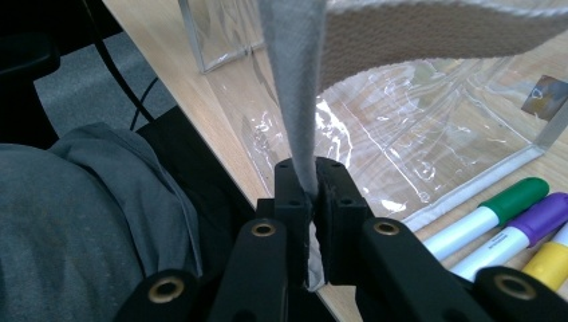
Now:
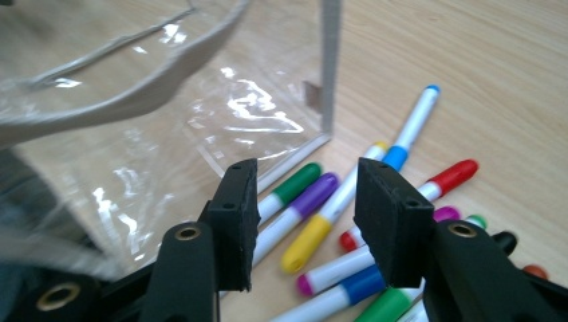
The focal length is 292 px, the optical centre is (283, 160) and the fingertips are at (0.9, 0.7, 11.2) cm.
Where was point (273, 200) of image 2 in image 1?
[489, 215]
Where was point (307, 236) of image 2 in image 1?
[548, 268]
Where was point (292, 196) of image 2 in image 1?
[513, 213]
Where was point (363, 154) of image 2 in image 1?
out of view
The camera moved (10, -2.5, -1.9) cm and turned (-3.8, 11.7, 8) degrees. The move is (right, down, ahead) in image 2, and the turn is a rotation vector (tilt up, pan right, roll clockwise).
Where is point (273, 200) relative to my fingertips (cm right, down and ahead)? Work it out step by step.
In image 1: (489, 215)
Lens distortion: small
With the camera's turn undone = (489, 215) rotated by (3.8, -11.7, -8) degrees = (413, 168)
Disparity in x = 413 - 273 = 140 px
Pixels from centre = 413 - 283 = 130 px
Depth = (focal length · move right - pixels from centre · move ahead) / disparity = (292 · 10 - 130 · (-1.9)) / 140 = (2920 - (-247)) / 140 = 3167 / 140 = 22.6 cm
Right of the camera = (x - centre x) · depth / focal length = (273 - 283) · 22.6 / 292 = -0.8 cm
Down from the camera = (y - centre y) · depth / focal length = (200 - 160) · 22.6 / 292 = 3.1 cm
Offset = (right, down, depth) - fingertips = (-0.8, 3.1, 22.6) - (0.9, 0.7, 11.2) = (-1.7, 2.4, 11.4) cm
Between the fingers? no
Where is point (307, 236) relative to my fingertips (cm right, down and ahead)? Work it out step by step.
In image 1: (548, 268)
Lens distortion: small
With the camera's turn undone = (548, 268) rotated by (3.8, -11.7, -8) degrees = (461, 205)
Disparity in x = 461 - 307 = 154 px
Pixels from centre = 461 - 283 = 178 px
Depth = (focal length · move right - pixels from centre · move ahead) / disparity = (292 · 10 - 178 · (-1.9)) / 154 = (2920 - (-338.2)) / 154 = 3258.2 / 154 = 21.2 cm
Right of the camera = (x - centre x) · depth / focal length = (307 - 283) · 21.2 / 292 = 1.7 cm
Down from the camera = (y - centre y) · depth / focal length = (236 - 160) · 21.2 / 292 = 5.5 cm
Offset = (right, down, depth) - fingertips = (1.7, 5.5, 21.2) - (0.9, 0.7, 11.2) = (0.8, 4.8, 10.0) cm
Between the fingers? no
